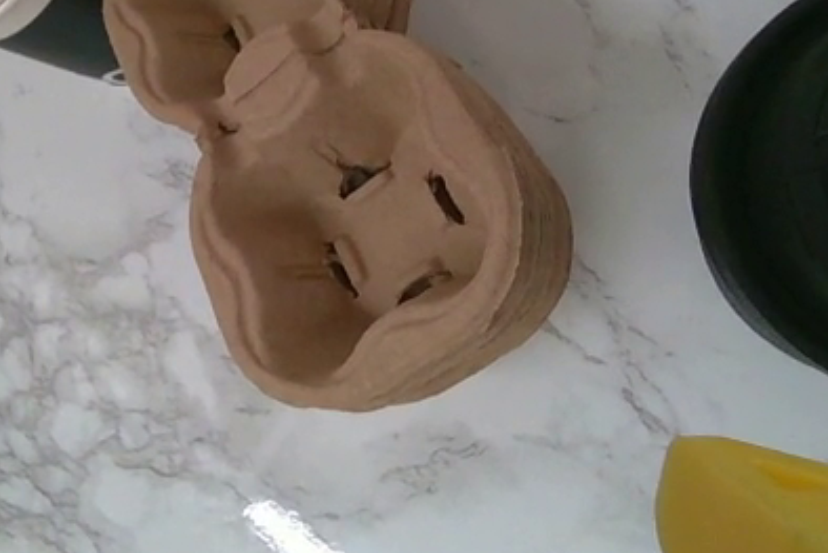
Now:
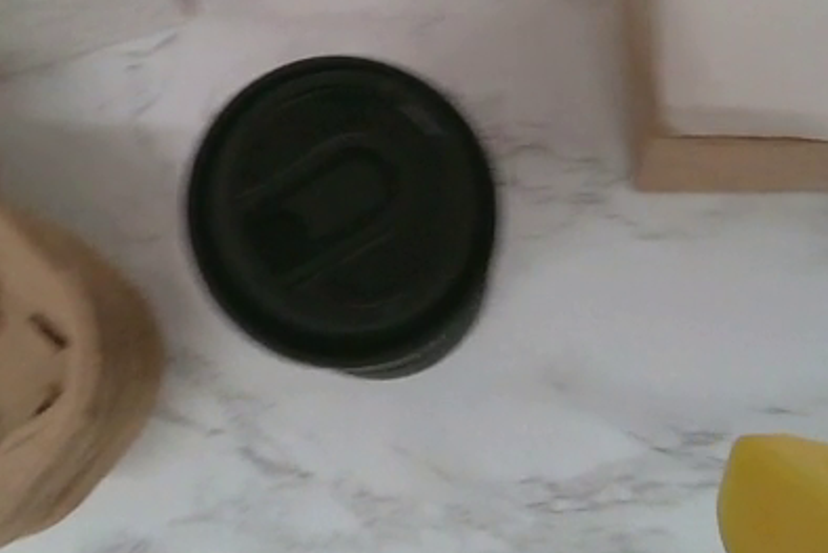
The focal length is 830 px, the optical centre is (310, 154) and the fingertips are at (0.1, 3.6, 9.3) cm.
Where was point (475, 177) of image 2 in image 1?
out of view
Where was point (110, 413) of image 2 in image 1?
[510, 320]
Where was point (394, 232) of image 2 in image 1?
out of view
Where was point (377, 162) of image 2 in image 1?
out of view
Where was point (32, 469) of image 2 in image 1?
[418, 358]
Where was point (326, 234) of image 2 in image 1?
out of view
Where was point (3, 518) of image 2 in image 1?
[376, 393]
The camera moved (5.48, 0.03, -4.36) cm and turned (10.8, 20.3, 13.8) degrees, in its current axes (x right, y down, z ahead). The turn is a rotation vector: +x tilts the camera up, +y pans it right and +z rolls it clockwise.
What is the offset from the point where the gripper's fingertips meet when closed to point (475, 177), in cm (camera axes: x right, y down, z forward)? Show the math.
Match in image 1: out of view, so can't triangulate
Depth by eye ≈ 22.7 cm
Right of the camera = (x − centre x) × depth / focal length = (475 − 310) × 22.7 / 830 = 4.5 cm
Down from the camera = (y − centre y) × depth / focal length = (177 − 154) × 22.7 / 830 = 0.6 cm
Offset = (right, down, depth) − fingertips = (4.5, 0.6, 22.7) − (0.1, 3.6, 9.3) = (4.4, -3.0, 13.4) cm
Between the fingers? no
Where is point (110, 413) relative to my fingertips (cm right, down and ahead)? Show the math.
Match in image 1: (510, 320)
Lens distortion: small
Corrected for the turn = (510, 320) rotated by (-10.8, -20.3, -13.8) degrees = (270, 464)
Parallax in x = 270 − 110 = 160 px
Pixels from centre = 270 − 310 = -40 px
Depth = (focal length × move right − pixels from centre × move ahead) / parallax = (830 × 5.48 − (-40) × (-4.36)) / 160 = (4548.4 − 174.4) / 160 = 4374 / 160 = 27.3 cm
Right of the camera = (x − centre x) × depth / focal length = (110 − 310) × 27.3 / 830 = -6.6 cm
Down from the camera = (y − centre y) × depth / focal length = (413 − 154) × 27.3 / 830 = 8.5 cm
Offset = (right, down, depth) − fingertips = (-6.6, 8.5, 27.3) − (0.1, 3.6, 9.3) = (-6.7, 4.9, 18.0) cm
Between the fingers? no
